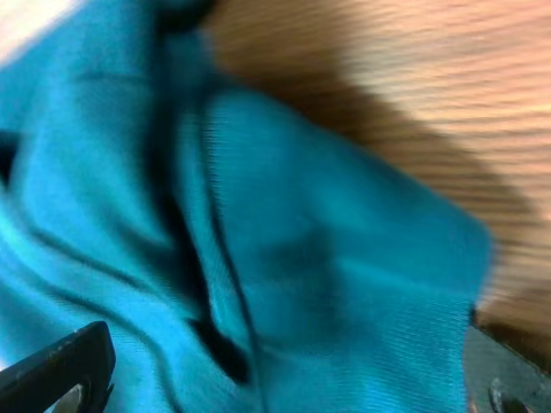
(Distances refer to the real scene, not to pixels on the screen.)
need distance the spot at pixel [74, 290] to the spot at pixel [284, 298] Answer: Looks like 7.5 cm.
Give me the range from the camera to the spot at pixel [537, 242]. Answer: Depth: 8.1 cm.
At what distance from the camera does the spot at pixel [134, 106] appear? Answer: Depth: 9.3 cm.
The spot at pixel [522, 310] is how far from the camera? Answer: The camera is 8.5 cm from the spot at pixel [522, 310].
